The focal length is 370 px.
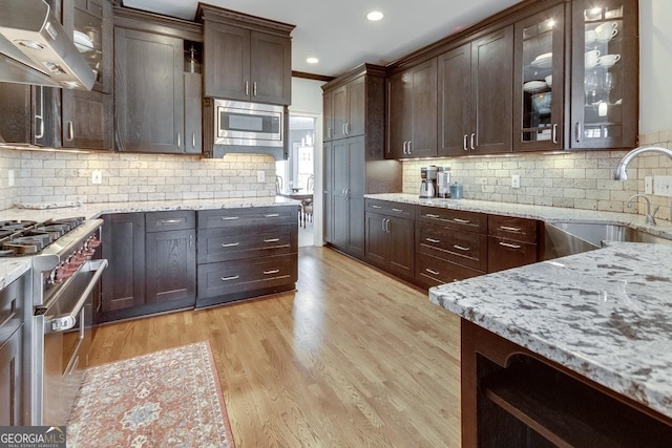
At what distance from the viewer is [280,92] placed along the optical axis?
3.64 m

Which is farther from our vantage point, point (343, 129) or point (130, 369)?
point (343, 129)

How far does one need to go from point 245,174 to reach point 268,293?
1.27m

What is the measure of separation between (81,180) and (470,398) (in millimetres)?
3493

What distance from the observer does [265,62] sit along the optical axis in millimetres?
3551

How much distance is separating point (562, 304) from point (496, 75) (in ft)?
10.0

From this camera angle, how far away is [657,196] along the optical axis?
93.0 inches

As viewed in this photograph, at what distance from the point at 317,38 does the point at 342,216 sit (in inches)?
90.8

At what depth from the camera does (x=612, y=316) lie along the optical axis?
63 cm

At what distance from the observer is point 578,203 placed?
9.89 ft

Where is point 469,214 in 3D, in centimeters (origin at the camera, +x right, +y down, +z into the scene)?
(113, -8, 313)

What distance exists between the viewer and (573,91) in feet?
8.74

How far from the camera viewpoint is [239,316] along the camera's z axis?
3.07m

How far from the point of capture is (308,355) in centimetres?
241

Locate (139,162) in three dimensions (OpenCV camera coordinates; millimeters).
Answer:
(-1794, -565, 3383)

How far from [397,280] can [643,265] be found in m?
3.19

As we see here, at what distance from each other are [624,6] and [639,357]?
9.96 ft

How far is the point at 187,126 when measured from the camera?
10.9 ft

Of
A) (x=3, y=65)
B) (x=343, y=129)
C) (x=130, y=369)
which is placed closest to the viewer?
(x=3, y=65)

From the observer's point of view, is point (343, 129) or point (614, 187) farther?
point (343, 129)

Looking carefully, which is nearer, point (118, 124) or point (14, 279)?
point (14, 279)

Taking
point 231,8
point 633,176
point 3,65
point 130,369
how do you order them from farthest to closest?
point 231,8, point 633,176, point 130,369, point 3,65

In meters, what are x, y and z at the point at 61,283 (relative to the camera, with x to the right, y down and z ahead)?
(-1.11, 0.24, 1.51)
